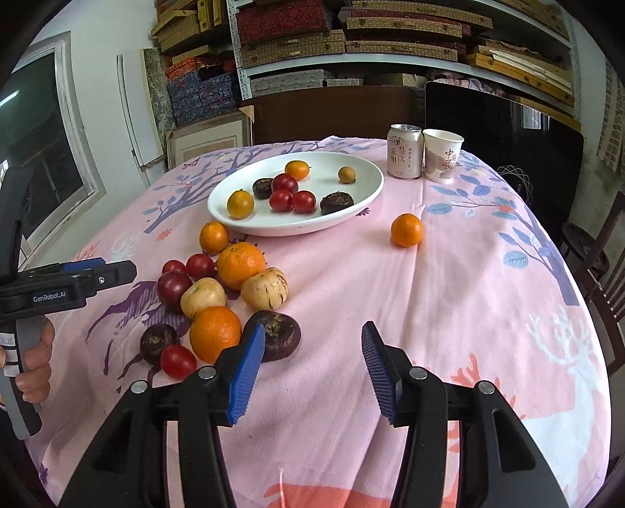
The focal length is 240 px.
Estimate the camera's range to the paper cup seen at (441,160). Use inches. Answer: It's about 12.9 inches away.
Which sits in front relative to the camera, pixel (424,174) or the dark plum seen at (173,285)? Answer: The dark plum seen at (173,285) is the nearer one.
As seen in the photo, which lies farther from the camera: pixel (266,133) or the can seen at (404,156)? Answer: The more distant is pixel (266,133).
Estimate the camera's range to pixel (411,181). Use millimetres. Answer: About 372 millimetres.
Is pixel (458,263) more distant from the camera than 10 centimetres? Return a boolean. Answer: True
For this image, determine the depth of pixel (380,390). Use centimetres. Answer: I'd estimate 8.2 centimetres.
